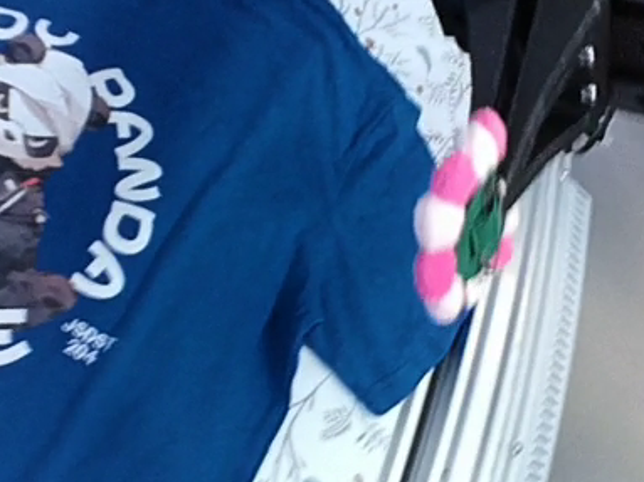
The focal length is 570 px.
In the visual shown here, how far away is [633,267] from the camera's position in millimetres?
574

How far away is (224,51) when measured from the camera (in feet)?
1.225

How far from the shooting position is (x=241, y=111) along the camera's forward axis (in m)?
0.370

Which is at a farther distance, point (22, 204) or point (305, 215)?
point (305, 215)

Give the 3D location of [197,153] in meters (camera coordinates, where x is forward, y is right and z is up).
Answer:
(0.346, -0.077, 0.054)

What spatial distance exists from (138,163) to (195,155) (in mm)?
37

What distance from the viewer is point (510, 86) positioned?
0.184 m

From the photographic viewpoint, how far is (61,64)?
1.022 feet

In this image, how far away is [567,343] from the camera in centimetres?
48.3

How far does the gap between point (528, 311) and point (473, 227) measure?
0.329 meters

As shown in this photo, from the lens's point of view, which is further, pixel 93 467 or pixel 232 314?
pixel 232 314

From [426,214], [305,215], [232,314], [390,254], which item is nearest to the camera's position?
[426,214]

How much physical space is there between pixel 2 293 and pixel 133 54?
0.558ft

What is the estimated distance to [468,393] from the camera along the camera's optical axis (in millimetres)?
410

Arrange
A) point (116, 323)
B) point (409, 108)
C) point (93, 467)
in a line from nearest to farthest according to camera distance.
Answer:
1. point (93, 467)
2. point (116, 323)
3. point (409, 108)

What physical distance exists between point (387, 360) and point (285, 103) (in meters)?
0.188

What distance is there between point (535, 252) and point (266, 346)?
27.6 centimetres

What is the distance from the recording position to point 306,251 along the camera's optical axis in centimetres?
36.5

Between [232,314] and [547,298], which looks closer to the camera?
[232,314]

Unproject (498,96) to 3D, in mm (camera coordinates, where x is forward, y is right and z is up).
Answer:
(180, 58, 48)

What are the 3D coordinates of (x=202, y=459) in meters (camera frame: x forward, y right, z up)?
(0.301, -0.067, -0.123)

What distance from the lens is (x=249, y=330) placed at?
33.5 cm

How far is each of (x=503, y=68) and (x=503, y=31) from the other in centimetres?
1.4
